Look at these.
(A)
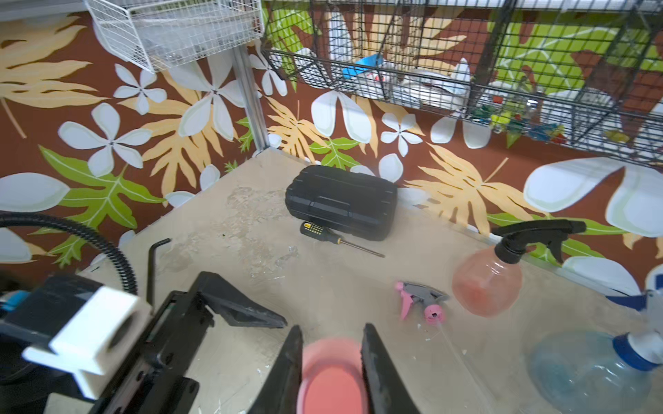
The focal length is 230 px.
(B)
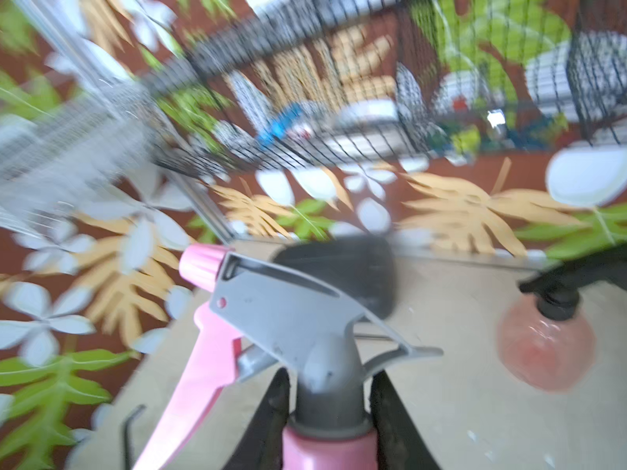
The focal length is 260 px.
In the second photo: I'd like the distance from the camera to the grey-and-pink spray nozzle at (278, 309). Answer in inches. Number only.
4.2
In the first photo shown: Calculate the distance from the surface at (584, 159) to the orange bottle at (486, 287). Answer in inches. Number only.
9.4
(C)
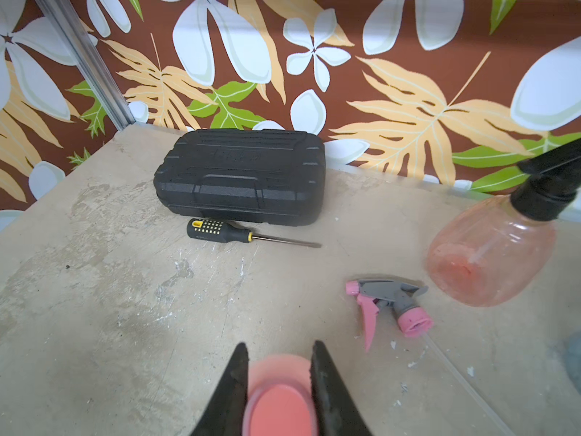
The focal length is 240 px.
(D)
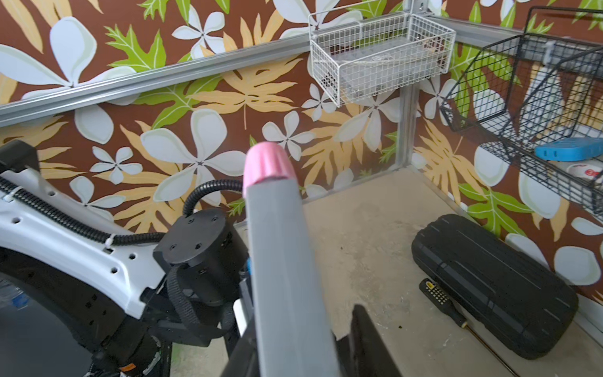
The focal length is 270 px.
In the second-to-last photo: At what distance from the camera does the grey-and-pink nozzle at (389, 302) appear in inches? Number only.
11.1
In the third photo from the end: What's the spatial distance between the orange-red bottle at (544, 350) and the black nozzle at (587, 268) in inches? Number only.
4.0
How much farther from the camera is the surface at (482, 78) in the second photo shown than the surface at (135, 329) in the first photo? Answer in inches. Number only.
5.4
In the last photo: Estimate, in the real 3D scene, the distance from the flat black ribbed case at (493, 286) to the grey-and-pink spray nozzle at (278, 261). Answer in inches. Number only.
21.3
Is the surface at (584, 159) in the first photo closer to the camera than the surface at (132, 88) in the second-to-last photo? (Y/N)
Y
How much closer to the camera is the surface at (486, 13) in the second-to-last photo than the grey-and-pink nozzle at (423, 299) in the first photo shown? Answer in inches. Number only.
5.5
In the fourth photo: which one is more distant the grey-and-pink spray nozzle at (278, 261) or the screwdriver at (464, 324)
screwdriver
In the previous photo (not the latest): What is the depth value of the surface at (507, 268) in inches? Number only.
9.3
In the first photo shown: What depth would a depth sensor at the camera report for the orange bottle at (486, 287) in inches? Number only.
14.0
